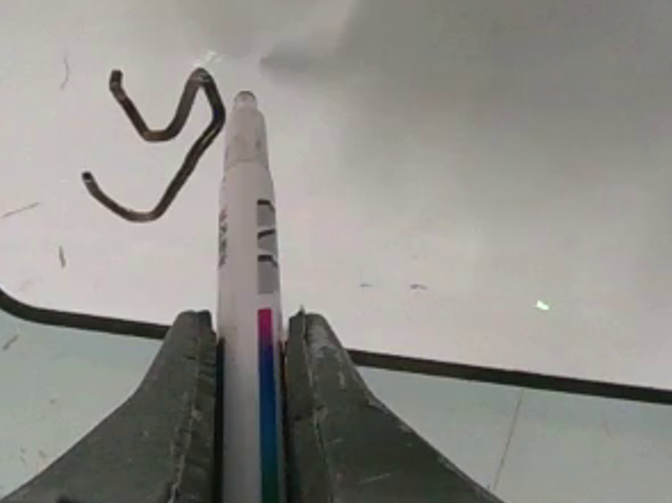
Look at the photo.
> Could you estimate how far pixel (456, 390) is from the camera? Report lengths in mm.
It's roughly 295mm from the lens.
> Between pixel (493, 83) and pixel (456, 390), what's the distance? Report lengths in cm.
Close to 11cm.
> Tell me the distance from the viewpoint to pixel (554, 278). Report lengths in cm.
I'd say 25cm.
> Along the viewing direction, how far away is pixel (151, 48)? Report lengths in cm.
21cm or so.
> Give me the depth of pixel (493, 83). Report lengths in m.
Estimated at 0.21m.
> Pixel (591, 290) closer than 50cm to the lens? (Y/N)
Y
